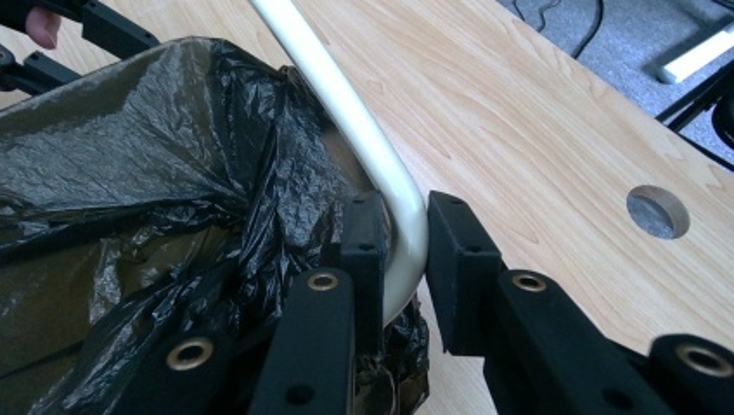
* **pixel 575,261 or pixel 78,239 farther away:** pixel 575,261
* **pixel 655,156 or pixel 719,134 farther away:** pixel 719,134
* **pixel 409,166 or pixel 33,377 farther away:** pixel 409,166
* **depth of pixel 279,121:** 0.17m
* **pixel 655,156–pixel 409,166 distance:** 0.22m
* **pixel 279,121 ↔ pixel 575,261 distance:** 0.24m
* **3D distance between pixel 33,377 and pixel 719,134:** 0.87m
